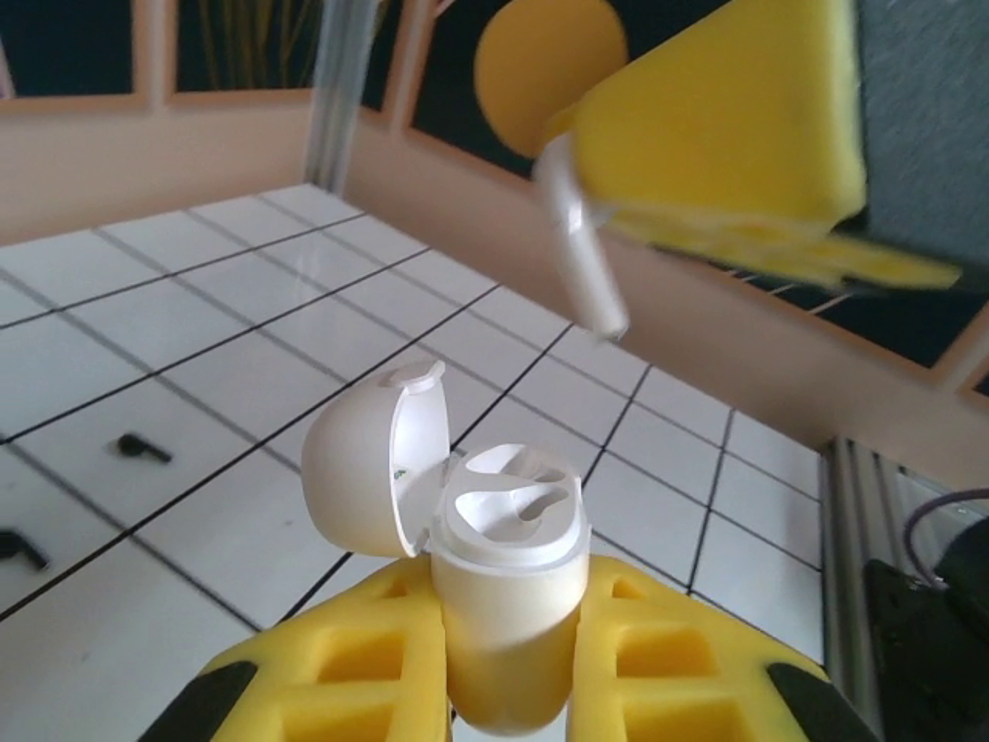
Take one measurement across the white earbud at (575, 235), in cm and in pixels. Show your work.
True size ≈ 3.2 cm
Endpoints: (548, 143), (607, 338)
Apparent size = √((607 - 548)² + (338 - 143)²) = 204 px
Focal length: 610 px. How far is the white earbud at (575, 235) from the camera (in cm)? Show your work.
Depth = focal length × true size / apparent size = 610 × 3.2 / 204 = 9.6 cm
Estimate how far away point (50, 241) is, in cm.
52.1
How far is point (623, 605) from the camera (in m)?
0.08
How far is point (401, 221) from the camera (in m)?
0.83
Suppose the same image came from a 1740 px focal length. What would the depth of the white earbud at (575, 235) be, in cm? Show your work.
Depth = focal length × true size / apparent size = 1740 × 3.2 / 204 = 27.3 cm
